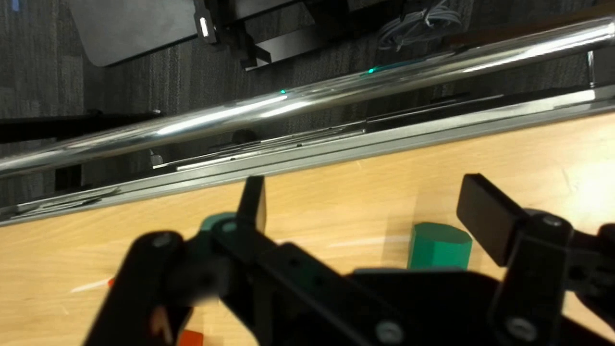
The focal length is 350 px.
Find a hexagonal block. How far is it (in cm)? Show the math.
Position in the image: (440, 247)
Opposite edges: (410, 244), (470, 251)
Apparent size = √((470 − 410)² + (251 − 244)²) = 60 px
Real size ≈ 3.9 cm
Distance = focal length × real size ÷ apparent size = 350 × 3.9 ÷ 60 = 22.8 cm
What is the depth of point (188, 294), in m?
0.110
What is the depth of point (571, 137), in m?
0.236
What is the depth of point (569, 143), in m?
0.237
